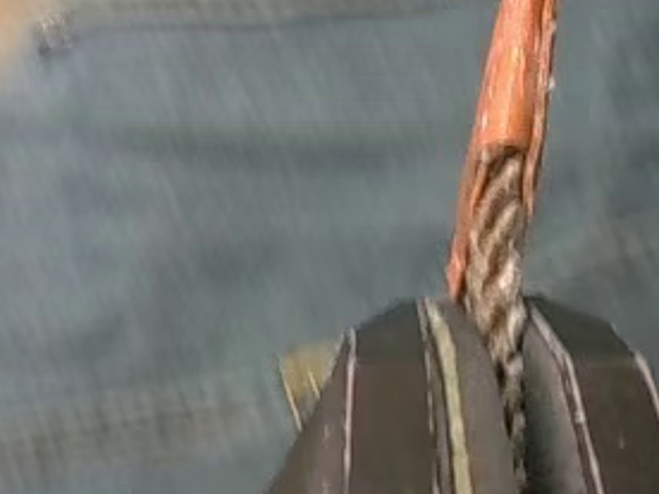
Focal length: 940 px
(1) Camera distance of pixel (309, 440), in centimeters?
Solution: Roughly 7.2cm.
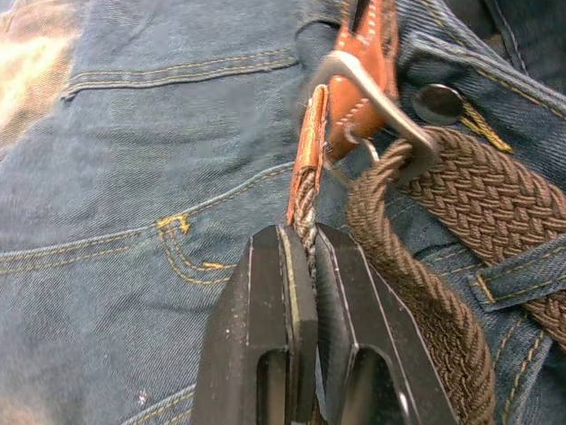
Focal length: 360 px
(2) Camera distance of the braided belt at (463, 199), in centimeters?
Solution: Roughly 9.9cm.
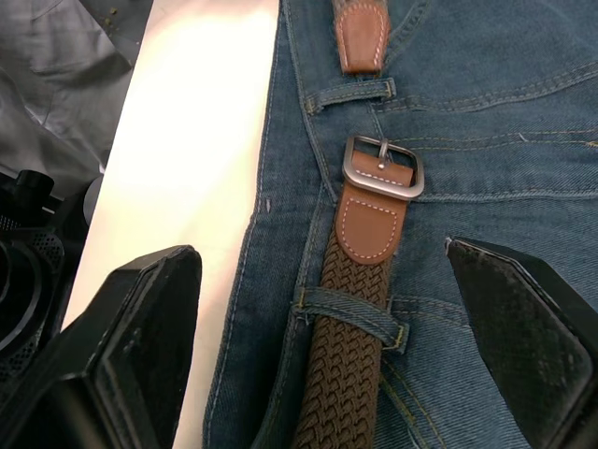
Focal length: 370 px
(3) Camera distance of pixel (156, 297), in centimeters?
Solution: Roughly 6.8cm.
